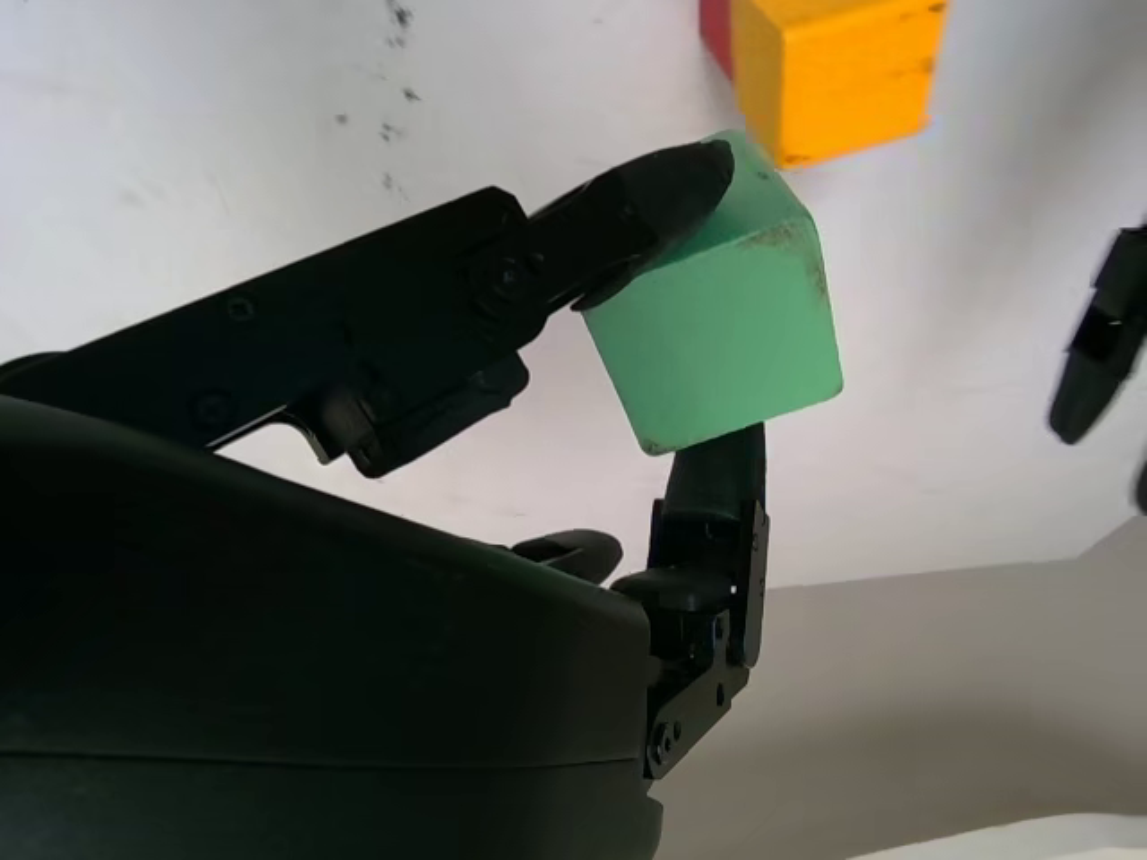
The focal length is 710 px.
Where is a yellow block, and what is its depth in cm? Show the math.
Pixel: (830, 72)
Edges: (735, 83), (929, 83)
Span in pixels = 929 − 735 = 194 px
Physical span ≈ 6.2 cm
Distance from the camera = focal length × physical span ÷ span in pixels = 710 × 6.2 ÷ 194 = 22.7 cm
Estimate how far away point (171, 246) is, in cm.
32.1
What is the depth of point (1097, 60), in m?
0.34
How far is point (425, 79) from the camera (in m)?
0.28
